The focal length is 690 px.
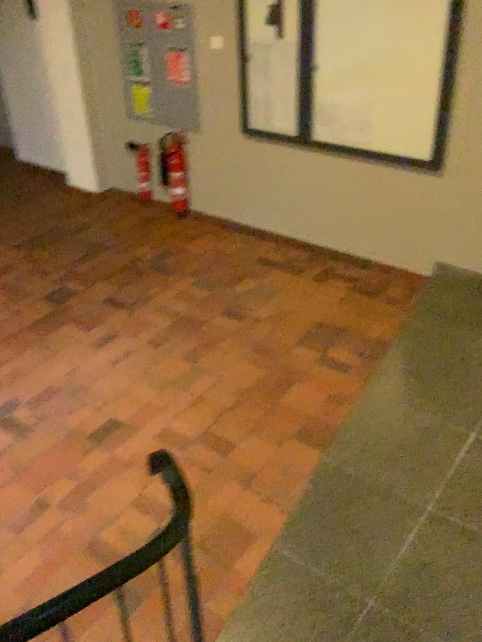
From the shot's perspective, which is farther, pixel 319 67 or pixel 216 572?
pixel 319 67

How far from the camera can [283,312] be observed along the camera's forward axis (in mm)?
4600

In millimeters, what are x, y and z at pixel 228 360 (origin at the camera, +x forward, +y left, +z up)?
(4220, 74, -240)

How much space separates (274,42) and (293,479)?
294cm

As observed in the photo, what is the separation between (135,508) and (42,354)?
1.44m

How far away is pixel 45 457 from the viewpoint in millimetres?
3595

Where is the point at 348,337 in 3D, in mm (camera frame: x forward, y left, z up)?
(4347, -666, -105)

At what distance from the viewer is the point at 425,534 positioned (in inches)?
116

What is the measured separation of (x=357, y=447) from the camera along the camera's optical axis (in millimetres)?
3382

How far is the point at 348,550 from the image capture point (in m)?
2.91

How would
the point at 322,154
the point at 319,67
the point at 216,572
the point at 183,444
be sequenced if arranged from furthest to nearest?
the point at 322,154 → the point at 319,67 → the point at 183,444 → the point at 216,572

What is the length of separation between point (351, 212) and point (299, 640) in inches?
122

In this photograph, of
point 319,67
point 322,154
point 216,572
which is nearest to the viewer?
point 216,572

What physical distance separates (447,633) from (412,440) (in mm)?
972

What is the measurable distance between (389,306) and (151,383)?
1658 mm

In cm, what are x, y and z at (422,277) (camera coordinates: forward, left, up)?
(480, -125, 30)

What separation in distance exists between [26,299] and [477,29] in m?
3.38

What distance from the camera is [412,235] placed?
474cm

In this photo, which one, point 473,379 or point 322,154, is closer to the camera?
point 473,379

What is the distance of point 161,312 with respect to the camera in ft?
15.3

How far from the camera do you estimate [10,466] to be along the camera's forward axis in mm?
3548

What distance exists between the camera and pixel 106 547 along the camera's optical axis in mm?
3131
